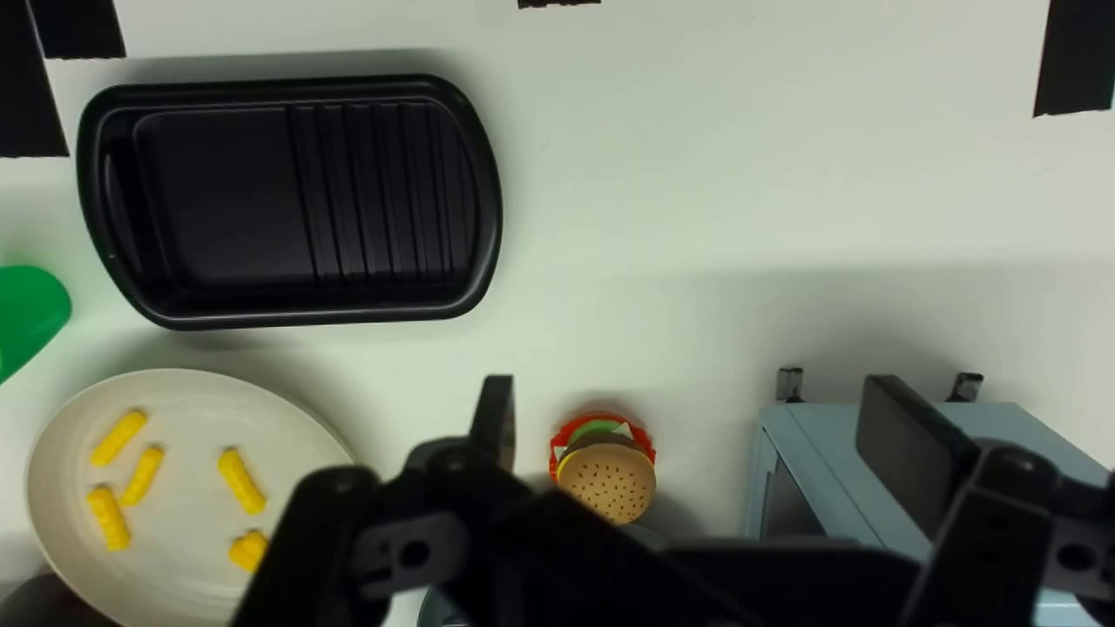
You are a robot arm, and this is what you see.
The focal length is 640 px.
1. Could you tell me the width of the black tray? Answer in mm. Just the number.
155
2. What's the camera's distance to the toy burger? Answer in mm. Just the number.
432
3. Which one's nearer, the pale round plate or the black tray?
black tray
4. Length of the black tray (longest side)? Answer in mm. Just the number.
256
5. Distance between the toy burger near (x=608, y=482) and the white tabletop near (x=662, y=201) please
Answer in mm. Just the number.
192
